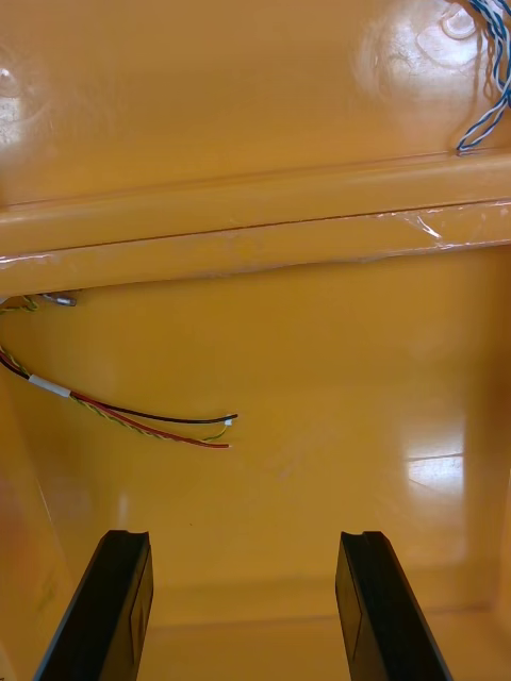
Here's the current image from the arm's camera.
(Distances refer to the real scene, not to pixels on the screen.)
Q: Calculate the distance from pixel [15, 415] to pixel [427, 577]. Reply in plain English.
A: It's about 29.5cm.
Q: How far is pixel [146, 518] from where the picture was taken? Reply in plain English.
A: Estimated at 27.6cm.
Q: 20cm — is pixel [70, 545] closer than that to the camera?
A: no
